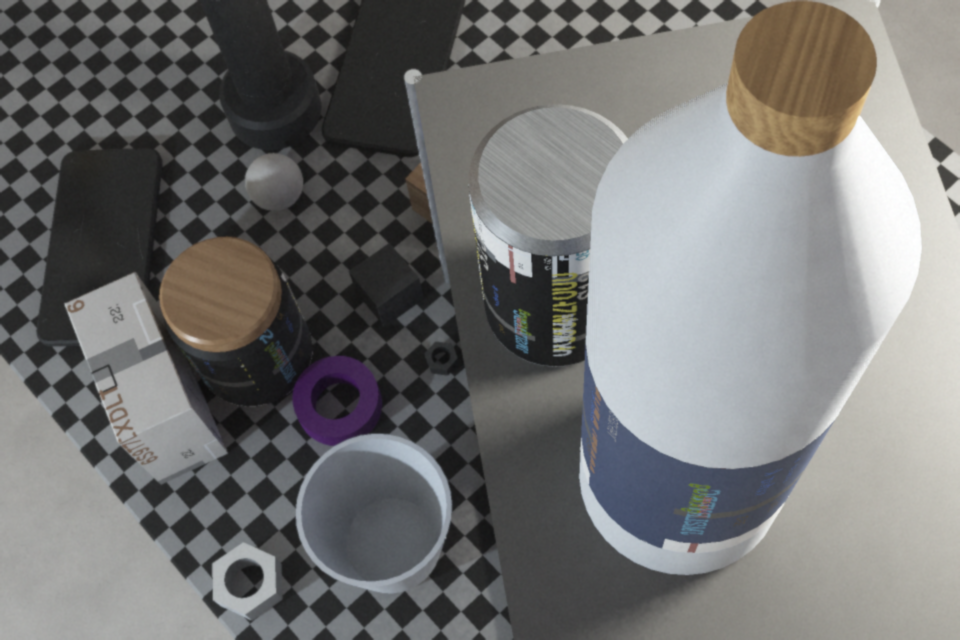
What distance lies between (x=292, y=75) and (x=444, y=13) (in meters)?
0.129

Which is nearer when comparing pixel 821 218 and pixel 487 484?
pixel 821 218

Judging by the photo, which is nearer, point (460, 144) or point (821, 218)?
point (821, 218)

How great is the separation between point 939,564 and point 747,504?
0.142 metres

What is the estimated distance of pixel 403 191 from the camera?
89.5cm

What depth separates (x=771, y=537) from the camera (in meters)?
0.542

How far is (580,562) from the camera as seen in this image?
54.2cm

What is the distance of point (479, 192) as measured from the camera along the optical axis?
0.478 metres

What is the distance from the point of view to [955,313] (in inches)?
22.74

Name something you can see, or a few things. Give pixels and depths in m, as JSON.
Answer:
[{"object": "nut", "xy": [441, 349], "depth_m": 0.839}, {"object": "bottle", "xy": [738, 292], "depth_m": 0.309}]

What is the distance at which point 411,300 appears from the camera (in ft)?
2.784

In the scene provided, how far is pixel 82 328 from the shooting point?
0.769 m

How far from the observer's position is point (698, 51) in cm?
64.3

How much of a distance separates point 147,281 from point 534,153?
463mm

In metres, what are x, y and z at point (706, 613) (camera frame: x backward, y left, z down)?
(-0.530, -0.095, 0.123)

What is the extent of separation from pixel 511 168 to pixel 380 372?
1.245ft

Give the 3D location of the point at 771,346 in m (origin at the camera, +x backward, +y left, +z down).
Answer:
(-0.317, -0.073, 0.007)
